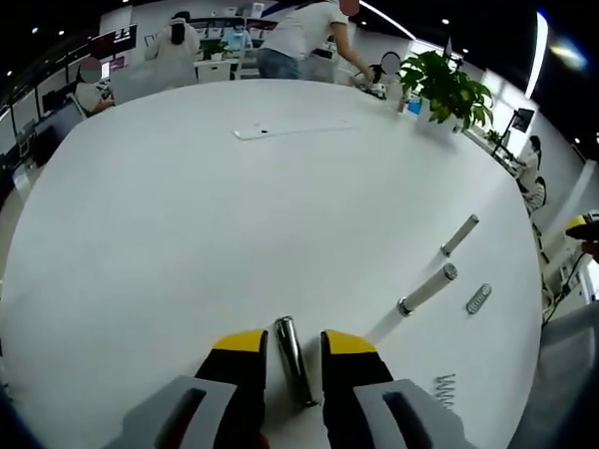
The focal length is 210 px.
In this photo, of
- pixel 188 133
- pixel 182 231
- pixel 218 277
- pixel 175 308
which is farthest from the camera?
pixel 188 133

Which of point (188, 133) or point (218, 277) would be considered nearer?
point (218, 277)

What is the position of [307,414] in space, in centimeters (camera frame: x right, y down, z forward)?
(0.5, 11.1, 8.7)

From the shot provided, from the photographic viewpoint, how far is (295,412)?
0.087 metres

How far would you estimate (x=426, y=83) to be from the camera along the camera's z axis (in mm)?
481

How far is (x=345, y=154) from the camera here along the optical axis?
12.29 inches

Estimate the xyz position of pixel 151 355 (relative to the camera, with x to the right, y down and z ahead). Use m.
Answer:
(-0.095, 0.082, 0.090)

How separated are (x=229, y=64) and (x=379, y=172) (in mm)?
2687

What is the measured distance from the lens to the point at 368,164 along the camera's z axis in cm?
30.4

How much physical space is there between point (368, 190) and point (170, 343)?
25.8 centimetres

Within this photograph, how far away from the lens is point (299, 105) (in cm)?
48.3

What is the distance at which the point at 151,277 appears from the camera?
0.418 feet

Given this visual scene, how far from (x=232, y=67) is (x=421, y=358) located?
2.986m

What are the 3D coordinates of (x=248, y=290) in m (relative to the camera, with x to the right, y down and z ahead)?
(-0.036, 0.046, 0.139)

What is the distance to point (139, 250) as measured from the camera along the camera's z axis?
0.457ft

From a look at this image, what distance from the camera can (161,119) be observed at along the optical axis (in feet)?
1.114

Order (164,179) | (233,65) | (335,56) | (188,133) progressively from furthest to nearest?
1. (335,56)
2. (233,65)
3. (188,133)
4. (164,179)

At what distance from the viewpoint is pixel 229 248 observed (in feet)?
0.524

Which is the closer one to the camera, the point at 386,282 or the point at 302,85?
the point at 386,282

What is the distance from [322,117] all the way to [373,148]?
15.2cm

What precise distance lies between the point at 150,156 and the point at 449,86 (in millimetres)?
798

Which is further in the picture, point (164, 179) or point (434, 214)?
point (434, 214)

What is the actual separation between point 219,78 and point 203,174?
265.2cm
